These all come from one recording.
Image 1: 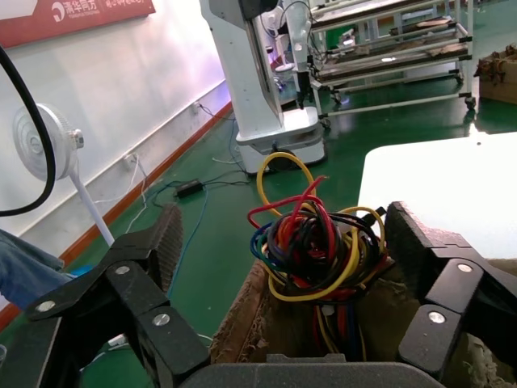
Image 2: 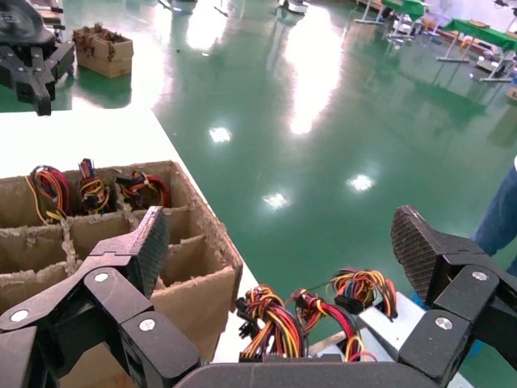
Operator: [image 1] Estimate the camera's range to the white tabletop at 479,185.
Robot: about 0.63 m
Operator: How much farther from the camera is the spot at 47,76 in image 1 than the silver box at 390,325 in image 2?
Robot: 1.81 m
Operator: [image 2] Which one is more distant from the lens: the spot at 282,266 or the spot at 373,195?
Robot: the spot at 373,195
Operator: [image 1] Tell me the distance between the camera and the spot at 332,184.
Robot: about 2.29 m
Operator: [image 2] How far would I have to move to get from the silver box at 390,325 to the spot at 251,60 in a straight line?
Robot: about 4.15 m
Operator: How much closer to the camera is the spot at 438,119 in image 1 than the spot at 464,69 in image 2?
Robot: 3.62 m
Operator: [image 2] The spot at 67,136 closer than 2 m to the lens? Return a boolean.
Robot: true
